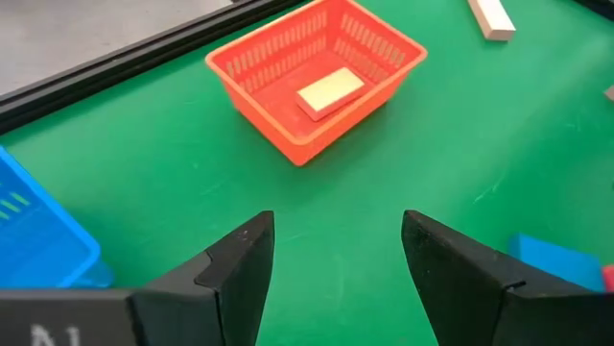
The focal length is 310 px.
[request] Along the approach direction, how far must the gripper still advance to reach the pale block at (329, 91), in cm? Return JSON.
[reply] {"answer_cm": 19.8}
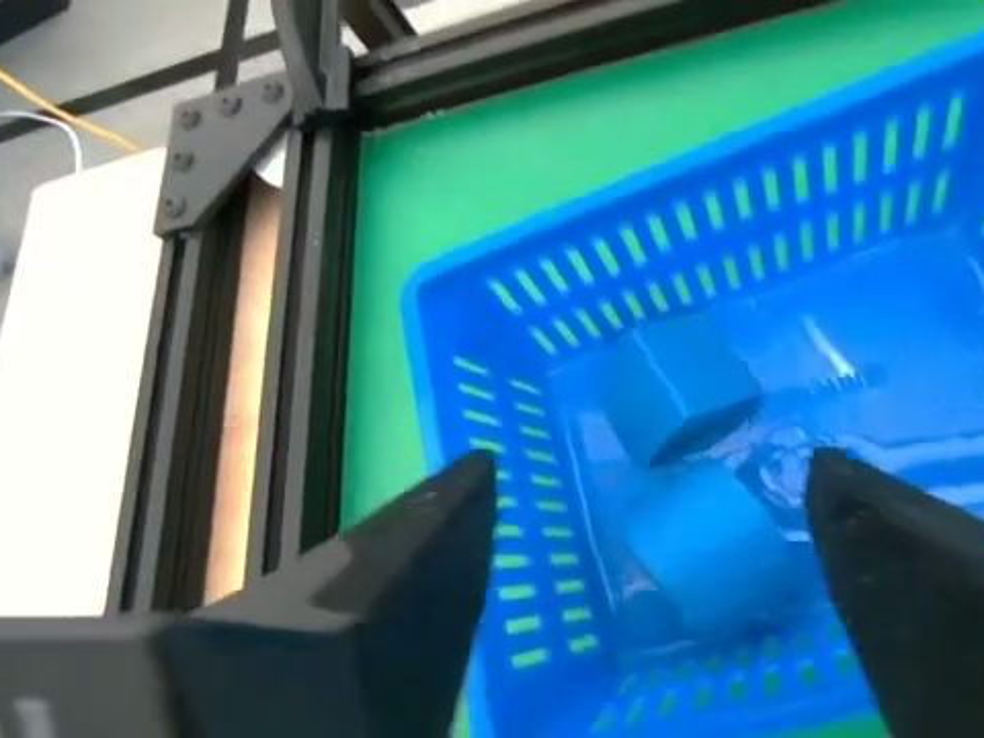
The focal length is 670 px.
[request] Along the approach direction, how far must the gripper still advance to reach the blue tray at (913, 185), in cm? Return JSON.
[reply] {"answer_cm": 8.1}
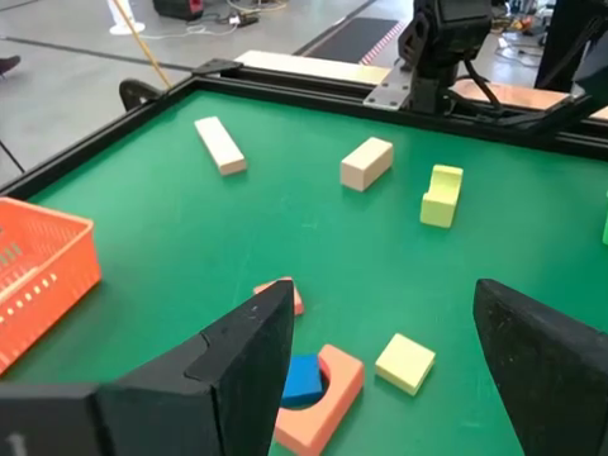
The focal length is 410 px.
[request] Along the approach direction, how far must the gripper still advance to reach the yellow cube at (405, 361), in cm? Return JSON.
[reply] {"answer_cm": 13.2}
